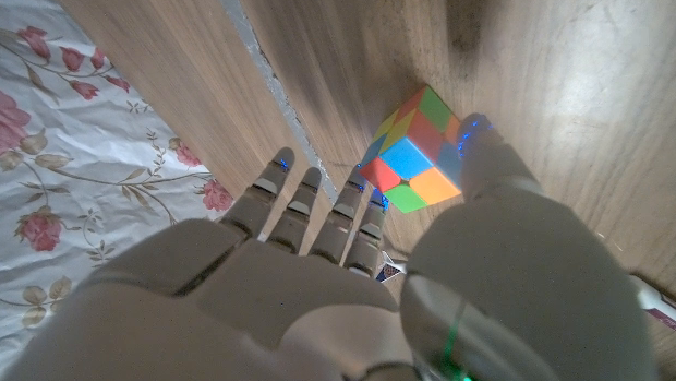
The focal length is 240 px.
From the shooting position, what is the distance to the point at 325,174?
28.3 cm

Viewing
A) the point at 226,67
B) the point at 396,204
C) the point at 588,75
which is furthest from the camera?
the point at 226,67

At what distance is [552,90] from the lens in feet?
0.43

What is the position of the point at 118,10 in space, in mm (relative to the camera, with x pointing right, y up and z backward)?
(-215, 162, -246)

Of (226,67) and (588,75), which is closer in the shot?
(588,75)

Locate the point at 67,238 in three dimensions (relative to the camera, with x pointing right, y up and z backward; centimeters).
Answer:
(-33.4, -5.5, -30.2)

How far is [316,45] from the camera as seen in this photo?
0.580 feet

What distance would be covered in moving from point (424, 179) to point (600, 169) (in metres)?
0.11

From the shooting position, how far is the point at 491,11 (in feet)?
0.40

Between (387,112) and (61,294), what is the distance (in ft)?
1.39

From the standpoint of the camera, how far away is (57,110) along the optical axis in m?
0.29

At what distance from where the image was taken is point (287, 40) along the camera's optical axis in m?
0.18

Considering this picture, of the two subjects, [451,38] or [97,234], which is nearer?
[451,38]

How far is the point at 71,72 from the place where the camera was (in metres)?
0.30

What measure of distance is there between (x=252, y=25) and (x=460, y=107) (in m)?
0.16

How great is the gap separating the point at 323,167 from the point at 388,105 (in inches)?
4.41

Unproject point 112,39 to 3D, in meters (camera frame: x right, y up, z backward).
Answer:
(-0.257, 0.158, -0.287)

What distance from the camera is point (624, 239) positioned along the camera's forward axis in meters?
0.17

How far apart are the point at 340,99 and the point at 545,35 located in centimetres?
12.7

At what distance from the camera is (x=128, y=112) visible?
1.137 ft

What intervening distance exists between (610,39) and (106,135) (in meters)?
0.48

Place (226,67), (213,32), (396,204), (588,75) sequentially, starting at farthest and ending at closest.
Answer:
1. (226,67)
2. (213,32)
3. (396,204)
4. (588,75)
